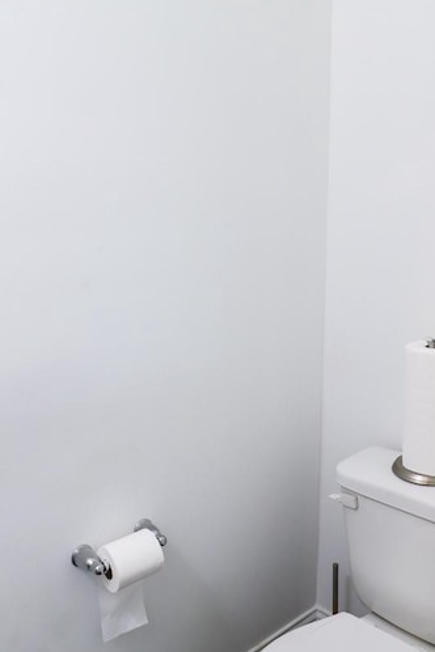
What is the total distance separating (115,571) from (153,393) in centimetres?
38

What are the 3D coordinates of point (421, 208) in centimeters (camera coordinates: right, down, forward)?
(49, -28, 150)

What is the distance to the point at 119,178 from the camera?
126 cm

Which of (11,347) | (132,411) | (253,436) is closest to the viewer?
(11,347)

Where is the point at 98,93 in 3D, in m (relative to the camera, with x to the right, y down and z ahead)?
(-0.23, -0.45, 1.21)

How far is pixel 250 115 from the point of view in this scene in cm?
147

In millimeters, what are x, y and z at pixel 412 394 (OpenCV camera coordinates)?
(433, 155, 1376)

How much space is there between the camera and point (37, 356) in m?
1.19

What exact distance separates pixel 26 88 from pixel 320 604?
5.54 ft

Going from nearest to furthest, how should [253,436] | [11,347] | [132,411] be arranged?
[11,347], [132,411], [253,436]

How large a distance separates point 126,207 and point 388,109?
706 millimetres

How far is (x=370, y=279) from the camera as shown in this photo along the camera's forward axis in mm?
1623

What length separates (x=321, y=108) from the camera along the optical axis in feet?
5.32

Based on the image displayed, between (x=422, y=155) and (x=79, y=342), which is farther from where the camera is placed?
(x=422, y=155)

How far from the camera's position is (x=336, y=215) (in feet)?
5.49

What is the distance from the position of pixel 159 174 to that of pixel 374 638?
114cm

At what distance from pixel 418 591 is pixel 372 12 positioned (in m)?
1.37

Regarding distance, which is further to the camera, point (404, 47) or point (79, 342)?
point (404, 47)

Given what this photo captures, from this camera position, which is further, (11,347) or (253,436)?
(253,436)

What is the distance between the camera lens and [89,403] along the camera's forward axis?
1.28 meters

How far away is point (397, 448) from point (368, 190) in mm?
676

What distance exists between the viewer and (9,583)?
122 centimetres

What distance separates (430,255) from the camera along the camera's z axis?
1491mm
